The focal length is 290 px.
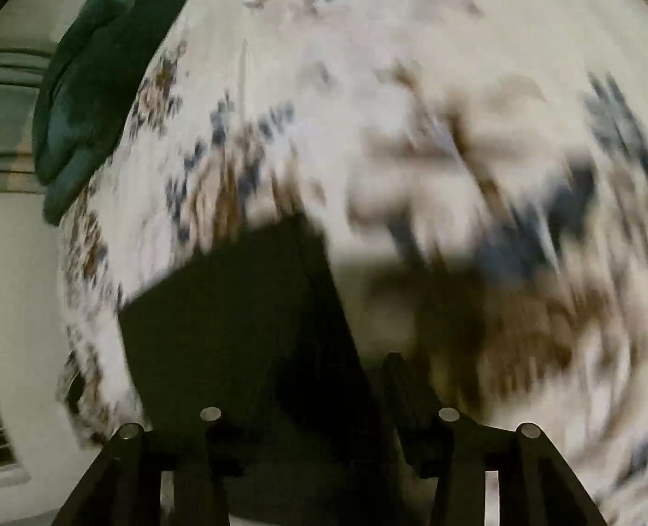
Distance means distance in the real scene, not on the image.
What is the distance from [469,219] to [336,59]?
0.534 ft

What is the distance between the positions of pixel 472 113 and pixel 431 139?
33 millimetres

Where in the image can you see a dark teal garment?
(85,87)

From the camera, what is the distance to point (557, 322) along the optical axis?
11.7cm

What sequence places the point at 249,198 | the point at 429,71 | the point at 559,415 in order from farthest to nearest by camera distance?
the point at 249,198, the point at 429,71, the point at 559,415

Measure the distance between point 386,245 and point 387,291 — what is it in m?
0.027

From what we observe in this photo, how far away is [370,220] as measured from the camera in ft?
0.569

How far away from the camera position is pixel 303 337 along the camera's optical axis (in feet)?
0.583

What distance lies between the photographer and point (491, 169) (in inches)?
5.38

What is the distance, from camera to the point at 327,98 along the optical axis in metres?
0.192

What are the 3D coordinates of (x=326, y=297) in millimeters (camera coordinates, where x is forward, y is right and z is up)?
(181, 1, -22)

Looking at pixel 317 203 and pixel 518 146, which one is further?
pixel 317 203

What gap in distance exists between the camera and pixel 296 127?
20.4 cm

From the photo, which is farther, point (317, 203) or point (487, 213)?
point (317, 203)

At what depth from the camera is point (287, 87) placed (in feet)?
0.692

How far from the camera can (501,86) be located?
0.422 ft

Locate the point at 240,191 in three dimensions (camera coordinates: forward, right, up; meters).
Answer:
(0.226, -0.069, 0.060)

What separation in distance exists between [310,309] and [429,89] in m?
0.166
